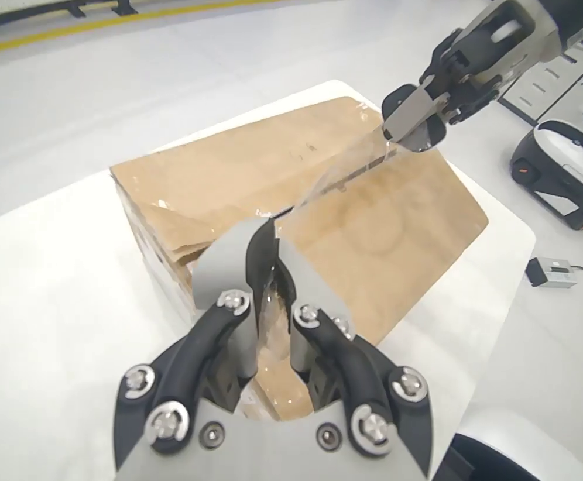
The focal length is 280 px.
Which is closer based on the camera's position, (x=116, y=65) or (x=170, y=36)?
(x=116, y=65)

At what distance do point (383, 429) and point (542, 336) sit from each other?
1.64m

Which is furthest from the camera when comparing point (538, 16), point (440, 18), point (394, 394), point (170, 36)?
point (440, 18)

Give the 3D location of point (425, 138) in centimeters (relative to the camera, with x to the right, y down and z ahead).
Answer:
(11.4, -8.6, 24.3)

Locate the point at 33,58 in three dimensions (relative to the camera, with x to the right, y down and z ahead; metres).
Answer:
(-1.396, -0.991, 1.315)

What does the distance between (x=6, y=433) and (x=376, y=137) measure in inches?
17.85

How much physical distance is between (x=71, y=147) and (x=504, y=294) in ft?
5.05

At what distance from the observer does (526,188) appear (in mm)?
1858

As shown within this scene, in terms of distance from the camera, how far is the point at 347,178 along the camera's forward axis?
26.3 cm

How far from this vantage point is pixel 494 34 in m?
0.17

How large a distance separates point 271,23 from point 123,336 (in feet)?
8.52

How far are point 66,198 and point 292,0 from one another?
304.4cm

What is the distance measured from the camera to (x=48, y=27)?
1.46 metres

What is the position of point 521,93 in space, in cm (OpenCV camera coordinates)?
(193.4, -123.4, 234.4)

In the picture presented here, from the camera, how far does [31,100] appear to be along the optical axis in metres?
1.18

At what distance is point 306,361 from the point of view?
90 mm

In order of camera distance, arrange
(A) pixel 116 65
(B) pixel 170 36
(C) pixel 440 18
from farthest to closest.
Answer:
(C) pixel 440 18 → (B) pixel 170 36 → (A) pixel 116 65

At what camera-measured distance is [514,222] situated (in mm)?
593

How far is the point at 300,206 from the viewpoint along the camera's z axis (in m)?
0.23

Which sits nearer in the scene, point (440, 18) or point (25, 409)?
point (25, 409)

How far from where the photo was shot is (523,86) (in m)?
2.31

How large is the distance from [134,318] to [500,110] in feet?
10.22
